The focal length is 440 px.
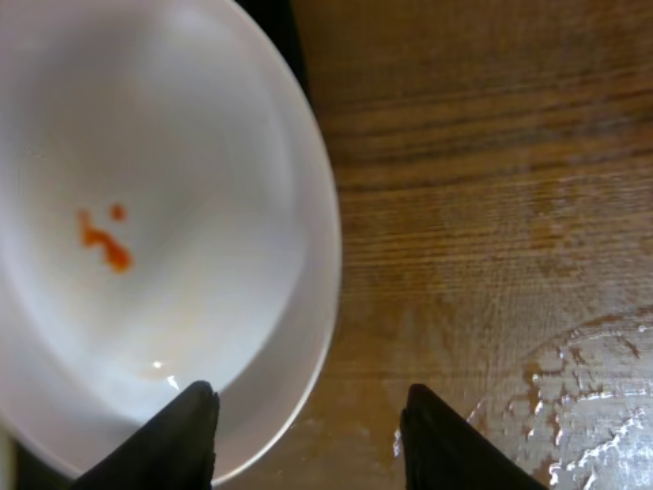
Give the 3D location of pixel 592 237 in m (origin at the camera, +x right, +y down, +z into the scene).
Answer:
(0.090, -0.003, 0.152)

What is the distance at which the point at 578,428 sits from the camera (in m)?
0.163

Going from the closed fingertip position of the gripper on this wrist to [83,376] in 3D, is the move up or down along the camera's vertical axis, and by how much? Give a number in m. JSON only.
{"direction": "down", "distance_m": 0.020}

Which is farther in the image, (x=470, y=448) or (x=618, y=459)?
(x=618, y=459)

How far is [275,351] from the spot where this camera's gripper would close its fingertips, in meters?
0.064

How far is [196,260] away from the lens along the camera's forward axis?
0.160 metres

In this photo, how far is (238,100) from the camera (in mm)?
145

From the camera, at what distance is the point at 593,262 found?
0.503 ft

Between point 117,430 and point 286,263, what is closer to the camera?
point 286,263

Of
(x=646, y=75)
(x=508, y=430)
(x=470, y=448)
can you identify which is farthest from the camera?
(x=508, y=430)

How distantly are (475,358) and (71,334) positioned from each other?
0.528 ft

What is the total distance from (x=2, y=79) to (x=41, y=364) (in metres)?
0.113

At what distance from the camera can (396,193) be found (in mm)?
162

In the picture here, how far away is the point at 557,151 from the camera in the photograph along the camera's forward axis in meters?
0.150

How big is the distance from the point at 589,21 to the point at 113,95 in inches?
6.36

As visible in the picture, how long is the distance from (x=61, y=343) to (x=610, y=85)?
0.734ft

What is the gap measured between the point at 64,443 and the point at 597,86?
0.232m

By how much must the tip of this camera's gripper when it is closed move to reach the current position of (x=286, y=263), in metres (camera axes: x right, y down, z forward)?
(-0.009, -0.028, 0.058)

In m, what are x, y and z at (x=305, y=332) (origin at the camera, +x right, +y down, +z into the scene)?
(-0.007, 0.030, 0.149)

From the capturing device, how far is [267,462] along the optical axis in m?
0.191

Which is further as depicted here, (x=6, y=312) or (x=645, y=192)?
(x=6, y=312)

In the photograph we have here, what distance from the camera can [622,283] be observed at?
0.501 ft

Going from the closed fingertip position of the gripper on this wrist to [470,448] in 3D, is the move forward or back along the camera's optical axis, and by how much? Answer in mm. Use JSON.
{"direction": "back", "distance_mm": 28}

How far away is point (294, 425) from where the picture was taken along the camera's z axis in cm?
18.6

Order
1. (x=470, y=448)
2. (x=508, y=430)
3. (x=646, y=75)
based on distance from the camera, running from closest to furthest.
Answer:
(x=470, y=448) < (x=646, y=75) < (x=508, y=430)

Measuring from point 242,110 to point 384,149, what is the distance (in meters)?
0.052

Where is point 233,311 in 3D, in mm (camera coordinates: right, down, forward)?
(-34, 24, 161)
